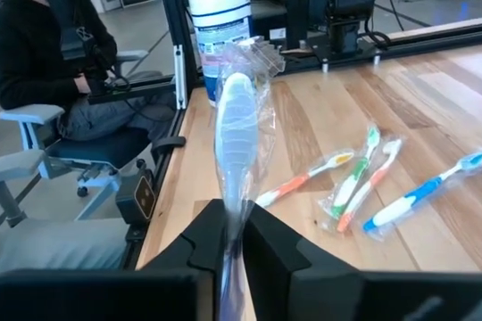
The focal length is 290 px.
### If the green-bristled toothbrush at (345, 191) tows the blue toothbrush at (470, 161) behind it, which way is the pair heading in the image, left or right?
left

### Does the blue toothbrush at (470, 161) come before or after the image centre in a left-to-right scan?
after

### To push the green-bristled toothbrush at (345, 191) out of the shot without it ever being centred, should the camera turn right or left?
left

